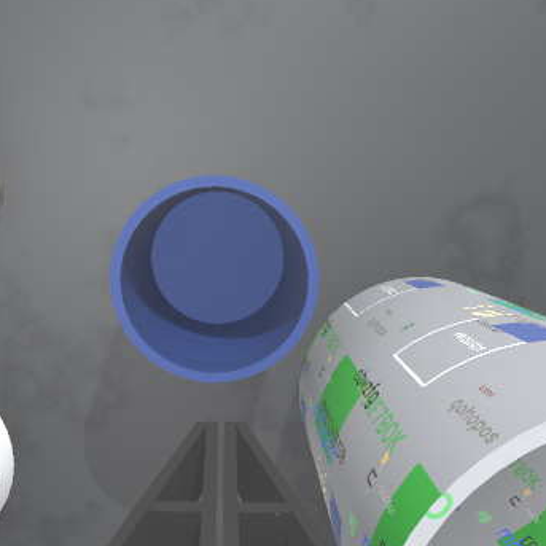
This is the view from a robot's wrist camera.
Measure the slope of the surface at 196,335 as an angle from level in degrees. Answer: 87 deg
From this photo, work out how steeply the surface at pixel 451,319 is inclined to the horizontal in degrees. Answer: 89 deg
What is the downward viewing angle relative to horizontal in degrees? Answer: 81 deg
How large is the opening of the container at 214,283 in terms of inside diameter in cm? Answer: 4.3 centimetres
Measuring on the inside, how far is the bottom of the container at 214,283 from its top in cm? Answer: 4.4 centimetres
